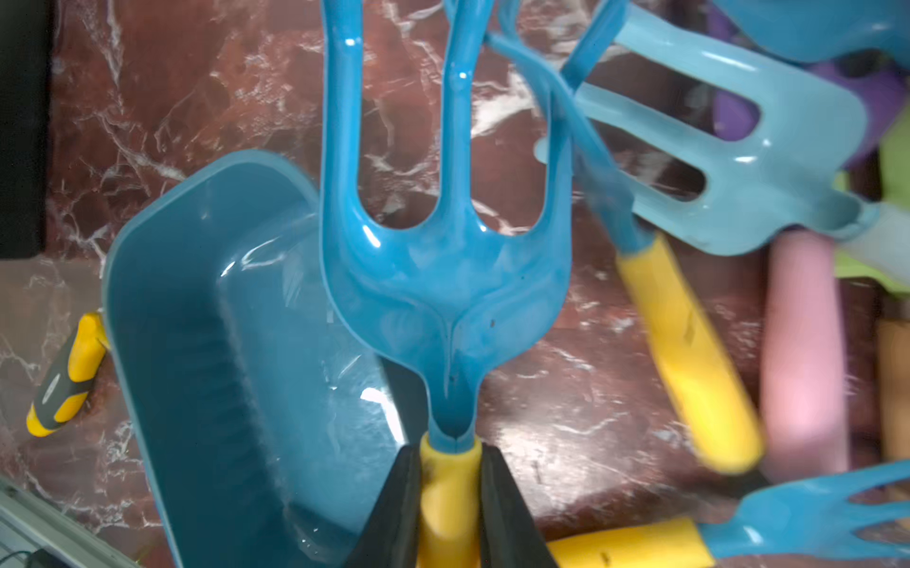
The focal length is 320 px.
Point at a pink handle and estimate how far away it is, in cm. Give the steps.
Position in the image: (804, 393)
Edge pixels: (798, 230), (806, 477)
Apparent span = √((806 − 798)² + (477 − 230)²) = 247 px
Actual span ≈ 9.4 cm
Depth = focal length × actual span ÷ apparent span = 320 × 9.4 ÷ 247 = 12.2 cm
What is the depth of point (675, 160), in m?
0.15
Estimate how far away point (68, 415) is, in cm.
29.3
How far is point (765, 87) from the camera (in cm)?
11.8
